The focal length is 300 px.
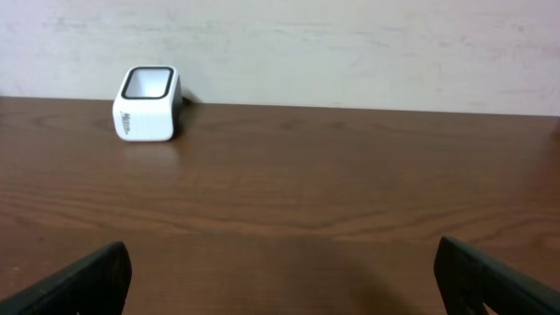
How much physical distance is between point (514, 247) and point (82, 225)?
0.455m

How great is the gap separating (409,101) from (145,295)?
0.551 metres

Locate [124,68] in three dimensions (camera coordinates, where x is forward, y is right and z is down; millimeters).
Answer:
(573, -298, -169)

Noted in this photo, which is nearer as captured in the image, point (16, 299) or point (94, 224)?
point (16, 299)

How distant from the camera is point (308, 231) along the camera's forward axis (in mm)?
326

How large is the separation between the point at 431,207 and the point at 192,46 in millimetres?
468

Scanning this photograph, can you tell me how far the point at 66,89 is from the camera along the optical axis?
0.599 m

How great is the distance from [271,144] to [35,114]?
1.463 feet

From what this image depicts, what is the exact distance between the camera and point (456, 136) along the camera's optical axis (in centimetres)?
52.4

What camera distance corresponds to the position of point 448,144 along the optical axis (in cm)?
49.7

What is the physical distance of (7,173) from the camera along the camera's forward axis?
39.6 cm

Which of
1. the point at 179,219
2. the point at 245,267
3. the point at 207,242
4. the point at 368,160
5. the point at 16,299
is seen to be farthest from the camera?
the point at 368,160

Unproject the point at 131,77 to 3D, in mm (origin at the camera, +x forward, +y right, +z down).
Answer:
(486, -240, -129)

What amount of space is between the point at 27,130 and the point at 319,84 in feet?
1.681

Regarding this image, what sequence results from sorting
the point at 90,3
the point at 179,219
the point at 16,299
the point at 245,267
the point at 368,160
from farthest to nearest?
the point at 90,3, the point at 368,160, the point at 179,219, the point at 245,267, the point at 16,299

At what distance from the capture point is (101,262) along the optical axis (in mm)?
80

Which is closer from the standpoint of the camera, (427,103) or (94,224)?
(94,224)

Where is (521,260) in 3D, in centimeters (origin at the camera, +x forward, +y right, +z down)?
(30.1, 23.9, 10.2)

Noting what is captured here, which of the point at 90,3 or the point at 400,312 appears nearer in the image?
the point at 400,312

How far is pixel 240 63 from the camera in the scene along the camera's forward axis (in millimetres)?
564

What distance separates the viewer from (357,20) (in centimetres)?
51.9

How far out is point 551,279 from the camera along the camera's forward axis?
28.2 cm

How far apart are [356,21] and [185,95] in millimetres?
346
